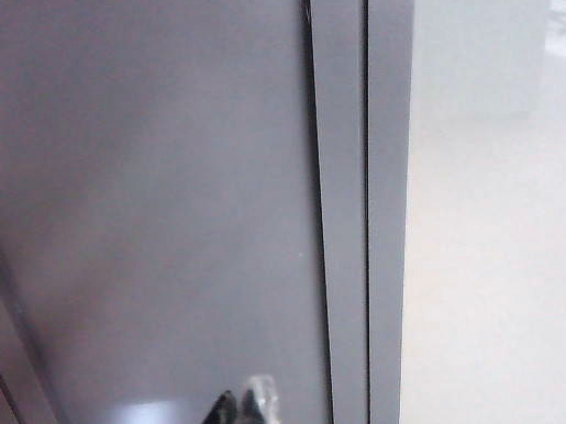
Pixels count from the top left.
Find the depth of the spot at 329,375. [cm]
41.0 centimeters
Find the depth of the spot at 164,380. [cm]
39.4 centimeters
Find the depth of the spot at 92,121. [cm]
28.8 centimeters
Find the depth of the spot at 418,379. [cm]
46.9 centimeters
